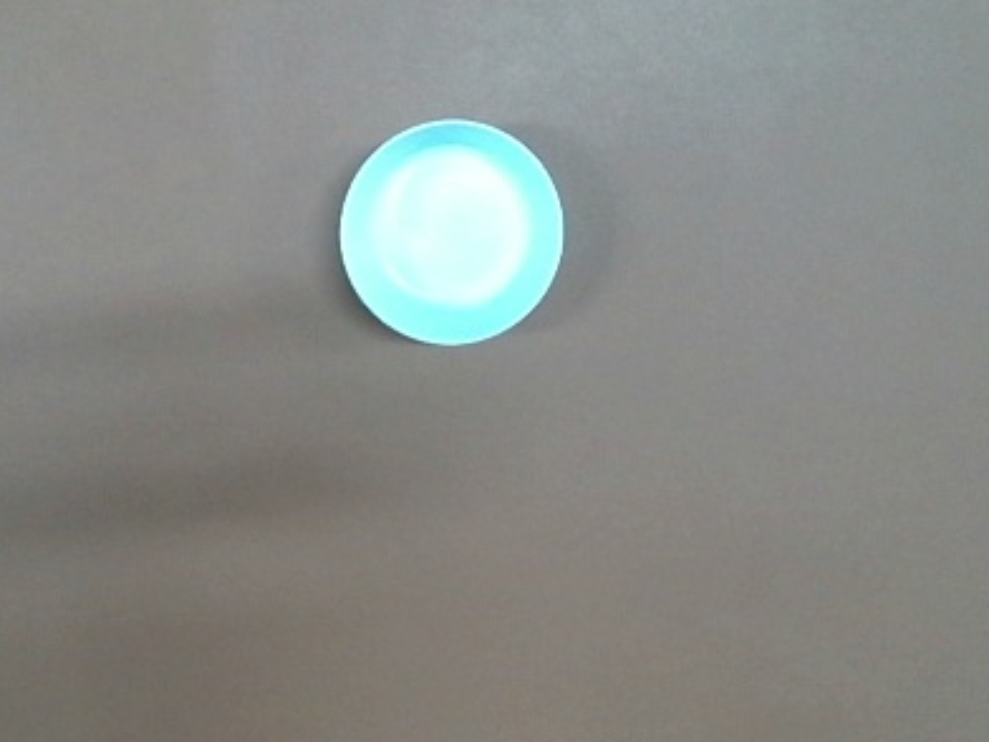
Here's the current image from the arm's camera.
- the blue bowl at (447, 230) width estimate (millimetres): 126
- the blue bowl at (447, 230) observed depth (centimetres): 56.2
